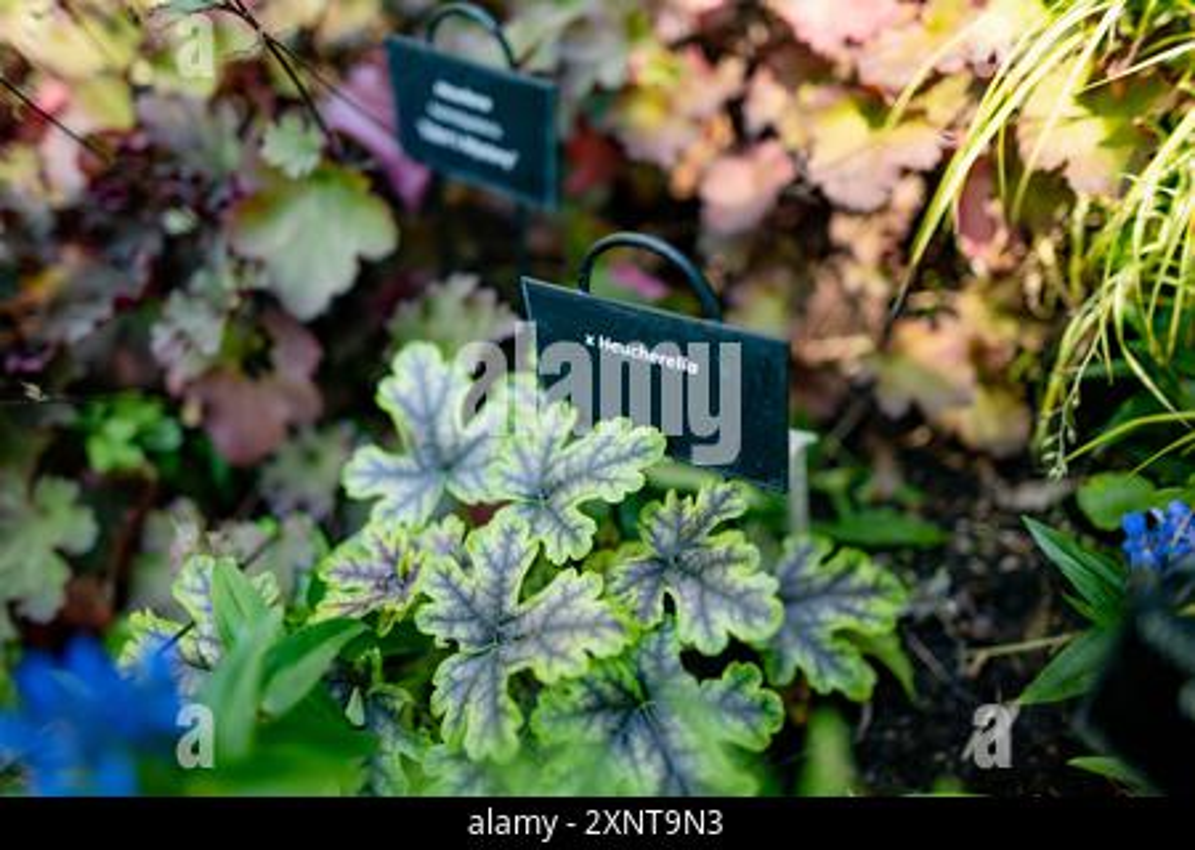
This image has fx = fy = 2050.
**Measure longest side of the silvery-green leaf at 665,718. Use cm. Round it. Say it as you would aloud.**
eight centimetres

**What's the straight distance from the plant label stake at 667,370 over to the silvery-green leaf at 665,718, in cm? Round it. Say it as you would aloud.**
thirteen centimetres

